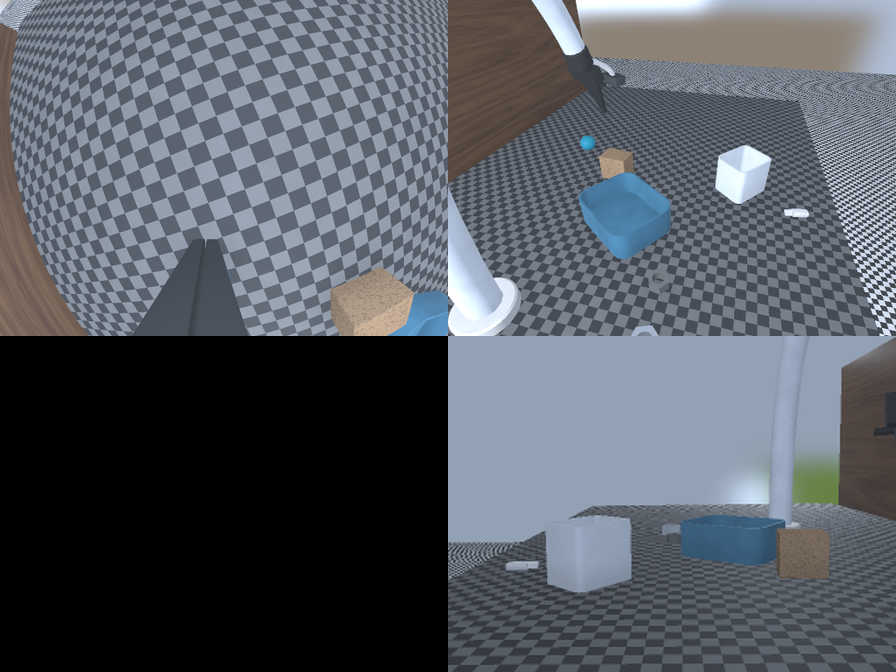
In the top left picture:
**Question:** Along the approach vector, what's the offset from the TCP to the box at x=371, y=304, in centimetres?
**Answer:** 0.7 cm.

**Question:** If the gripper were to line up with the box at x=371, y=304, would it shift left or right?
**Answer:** Right.

